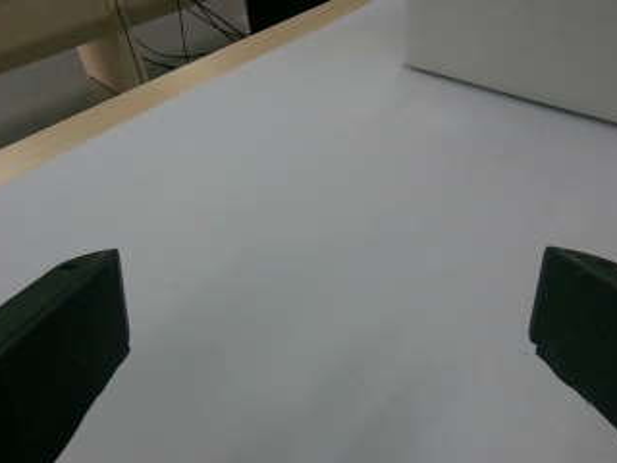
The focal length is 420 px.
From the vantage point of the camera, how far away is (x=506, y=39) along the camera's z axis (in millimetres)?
337

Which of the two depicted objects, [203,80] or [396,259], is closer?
[396,259]

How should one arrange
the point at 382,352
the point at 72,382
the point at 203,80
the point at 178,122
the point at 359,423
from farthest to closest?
the point at 203,80 > the point at 178,122 > the point at 382,352 > the point at 359,423 > the point at 72,382

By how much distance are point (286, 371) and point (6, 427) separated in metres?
0.154

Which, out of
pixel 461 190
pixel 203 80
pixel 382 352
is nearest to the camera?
pixel 382 352

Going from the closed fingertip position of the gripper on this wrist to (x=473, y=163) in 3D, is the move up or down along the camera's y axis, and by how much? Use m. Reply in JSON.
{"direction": "up", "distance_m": 0.058}

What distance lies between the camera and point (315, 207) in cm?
28.3

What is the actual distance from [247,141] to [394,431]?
0.243 metres

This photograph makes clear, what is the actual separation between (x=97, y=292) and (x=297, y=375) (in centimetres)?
14.1

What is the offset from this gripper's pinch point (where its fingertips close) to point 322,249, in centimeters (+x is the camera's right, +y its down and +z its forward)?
(0.3, 0.4, 14.2)

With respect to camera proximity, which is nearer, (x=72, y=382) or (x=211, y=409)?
(x=72, y=382)

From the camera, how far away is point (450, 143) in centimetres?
32.7

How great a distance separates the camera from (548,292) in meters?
0.092

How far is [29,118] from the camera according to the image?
1756mm

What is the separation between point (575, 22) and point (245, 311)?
30.4 centimetres

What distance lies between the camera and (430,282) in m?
0.236

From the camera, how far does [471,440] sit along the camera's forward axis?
0.178 metres

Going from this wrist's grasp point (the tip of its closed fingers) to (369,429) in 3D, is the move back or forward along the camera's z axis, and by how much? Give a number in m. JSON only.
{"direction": "forward", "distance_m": 0.069}

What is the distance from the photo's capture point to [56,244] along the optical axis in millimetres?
269

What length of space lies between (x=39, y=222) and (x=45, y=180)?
0.168ft

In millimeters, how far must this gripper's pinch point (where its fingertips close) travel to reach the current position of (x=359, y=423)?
106

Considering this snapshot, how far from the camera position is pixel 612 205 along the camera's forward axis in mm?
272

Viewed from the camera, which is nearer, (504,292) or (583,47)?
(504,292)

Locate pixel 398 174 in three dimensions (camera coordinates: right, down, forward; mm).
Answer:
(64, -41, 304)

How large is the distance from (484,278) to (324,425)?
12.0cm

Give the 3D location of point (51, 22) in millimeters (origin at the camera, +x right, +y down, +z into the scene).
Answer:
(-863, -702, 1365)

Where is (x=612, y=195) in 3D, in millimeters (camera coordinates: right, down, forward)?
(198, -23, 278)
